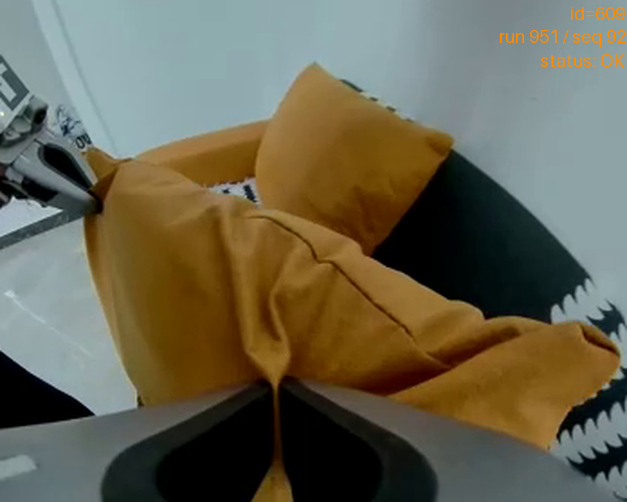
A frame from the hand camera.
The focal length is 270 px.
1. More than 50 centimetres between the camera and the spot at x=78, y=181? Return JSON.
{"answer": false}
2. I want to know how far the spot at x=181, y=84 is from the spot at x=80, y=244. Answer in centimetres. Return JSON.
{"answer_cm": 105.6}
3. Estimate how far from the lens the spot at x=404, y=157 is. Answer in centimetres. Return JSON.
{"answer_cm": 37.7}
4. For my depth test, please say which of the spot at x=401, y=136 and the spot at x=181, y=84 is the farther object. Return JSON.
{"answer": "spot at x=181, y=84"}
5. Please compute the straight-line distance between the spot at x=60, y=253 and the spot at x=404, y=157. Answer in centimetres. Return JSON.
{"answer_cm": 177.5}
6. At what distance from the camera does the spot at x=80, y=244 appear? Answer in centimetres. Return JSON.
{"answer_cm": 122.9}
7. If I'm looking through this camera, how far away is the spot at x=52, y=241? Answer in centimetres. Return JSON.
{"answer_cm": 123.9}
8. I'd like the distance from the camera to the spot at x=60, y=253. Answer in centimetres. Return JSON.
{"answer_cm": 117.9}
